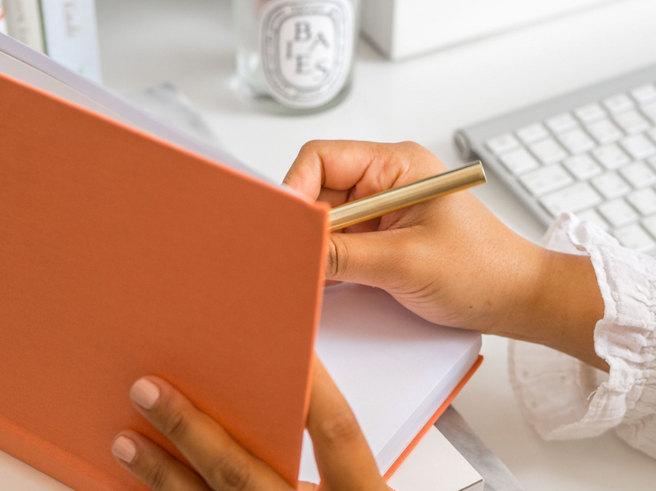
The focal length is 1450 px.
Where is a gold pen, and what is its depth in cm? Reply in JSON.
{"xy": [405, 196], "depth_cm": 61.0}
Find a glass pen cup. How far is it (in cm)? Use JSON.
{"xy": [292, 30], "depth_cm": 79.4}
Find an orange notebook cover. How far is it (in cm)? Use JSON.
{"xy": [57, 262], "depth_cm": 54.9}
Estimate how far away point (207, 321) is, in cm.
52.5
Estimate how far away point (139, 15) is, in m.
0.935
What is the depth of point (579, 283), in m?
0.666
